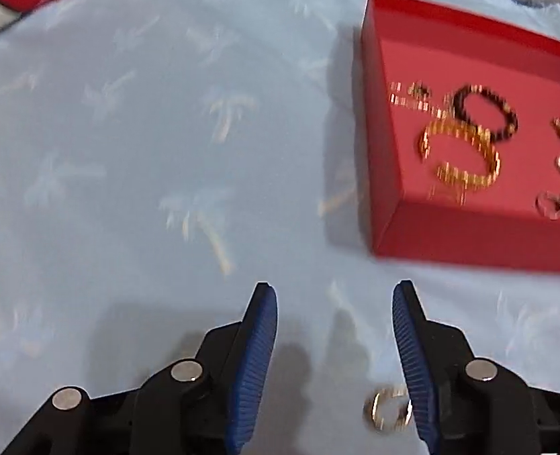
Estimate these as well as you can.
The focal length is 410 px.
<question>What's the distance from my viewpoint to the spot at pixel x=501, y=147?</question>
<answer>About 266 millimetres.</answer>
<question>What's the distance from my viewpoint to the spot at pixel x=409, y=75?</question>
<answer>About 307 millimetres.</answer>
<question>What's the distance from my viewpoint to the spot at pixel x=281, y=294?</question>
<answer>About 185 millimetres.</answer>
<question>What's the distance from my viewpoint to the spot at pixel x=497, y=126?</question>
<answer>About 281 millimetres.</answer>
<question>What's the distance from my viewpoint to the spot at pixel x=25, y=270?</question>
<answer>About 175 millimetres.</answer>
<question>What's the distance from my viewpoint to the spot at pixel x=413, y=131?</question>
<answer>About 264 millimetres.</answer>
